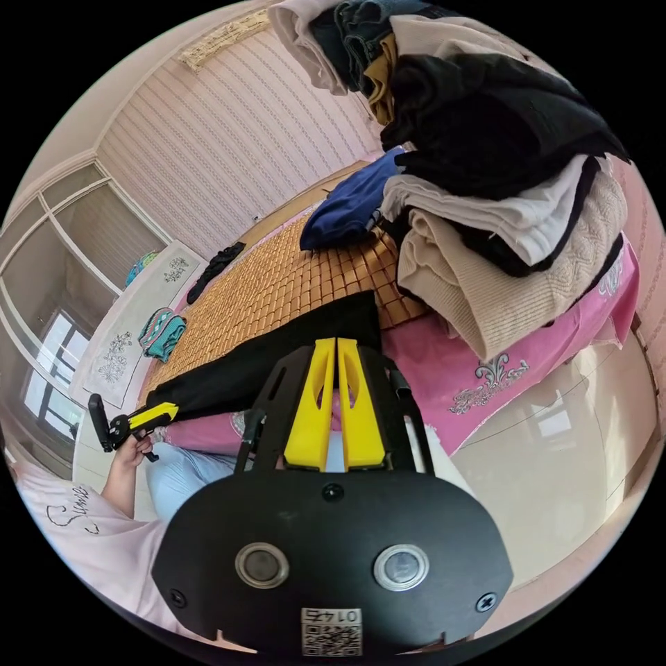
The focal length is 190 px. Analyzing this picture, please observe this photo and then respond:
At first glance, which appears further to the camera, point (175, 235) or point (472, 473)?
point (175, 235)

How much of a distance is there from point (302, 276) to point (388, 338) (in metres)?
0.326

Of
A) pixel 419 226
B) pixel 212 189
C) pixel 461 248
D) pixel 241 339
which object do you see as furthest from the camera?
pixel 212 189

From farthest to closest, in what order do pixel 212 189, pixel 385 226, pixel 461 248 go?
1. pixel 212 189
2. pixel 385 226
3. pixel 461 248

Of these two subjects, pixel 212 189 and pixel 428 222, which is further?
pixel 212 189

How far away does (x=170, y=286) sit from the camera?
153.6cm

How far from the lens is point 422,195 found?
6.54 inches

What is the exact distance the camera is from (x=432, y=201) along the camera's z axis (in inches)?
6.03

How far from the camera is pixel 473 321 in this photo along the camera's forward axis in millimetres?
152

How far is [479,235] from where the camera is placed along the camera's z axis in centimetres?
12.3

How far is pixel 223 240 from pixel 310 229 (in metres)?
2.151

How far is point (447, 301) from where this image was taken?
17.4cm

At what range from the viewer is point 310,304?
15.75 inches

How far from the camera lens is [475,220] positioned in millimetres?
109

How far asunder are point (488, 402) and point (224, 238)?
268.1 cm

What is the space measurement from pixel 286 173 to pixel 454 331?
2245 mm

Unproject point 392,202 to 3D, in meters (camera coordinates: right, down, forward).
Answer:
(0.082, -0.193, 0.229)

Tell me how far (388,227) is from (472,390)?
29.9 centimetres

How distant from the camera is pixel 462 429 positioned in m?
0.324

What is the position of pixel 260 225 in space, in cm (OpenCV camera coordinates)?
(-69.2, -107.4, 157.1)

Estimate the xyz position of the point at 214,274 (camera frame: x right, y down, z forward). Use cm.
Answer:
(-90.8, -49.7, 127.3)

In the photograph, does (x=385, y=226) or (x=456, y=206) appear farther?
(x=385, y=226)

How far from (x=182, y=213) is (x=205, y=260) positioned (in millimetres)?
683
